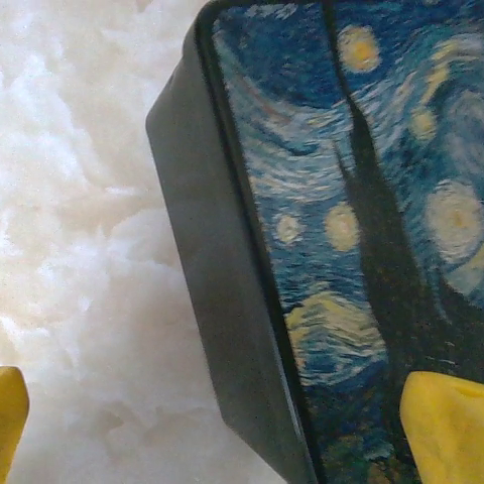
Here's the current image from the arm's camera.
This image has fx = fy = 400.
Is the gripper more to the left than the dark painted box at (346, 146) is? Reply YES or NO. YES
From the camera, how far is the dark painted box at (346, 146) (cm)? 13.4 cm
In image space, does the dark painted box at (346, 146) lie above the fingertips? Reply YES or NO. YES
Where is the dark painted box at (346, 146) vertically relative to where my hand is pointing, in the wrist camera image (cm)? 4.3 cm up
